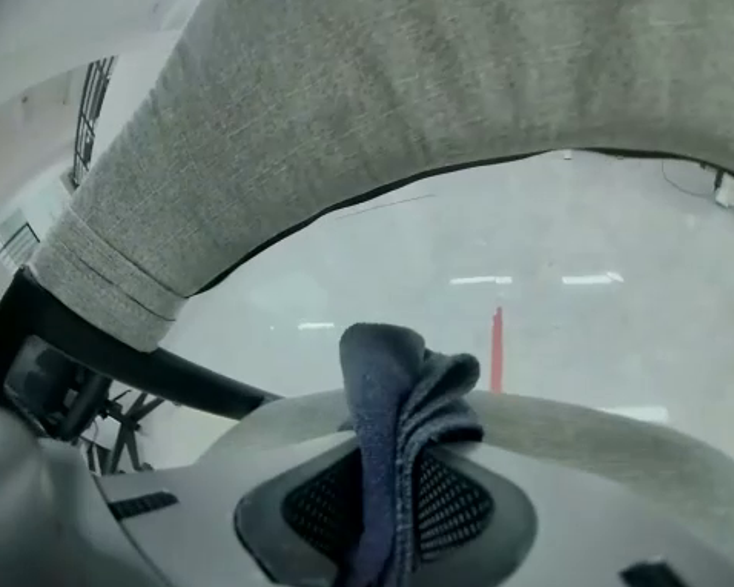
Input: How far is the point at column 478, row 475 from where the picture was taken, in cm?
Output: 6.4 cm
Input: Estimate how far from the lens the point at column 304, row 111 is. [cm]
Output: 11.3 cm
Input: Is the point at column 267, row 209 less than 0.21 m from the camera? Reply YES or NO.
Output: YES
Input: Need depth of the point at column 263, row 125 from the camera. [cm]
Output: 11.7 cm
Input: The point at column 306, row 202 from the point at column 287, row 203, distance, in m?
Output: 0.012 m
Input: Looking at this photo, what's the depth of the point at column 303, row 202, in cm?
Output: 14.8 cm
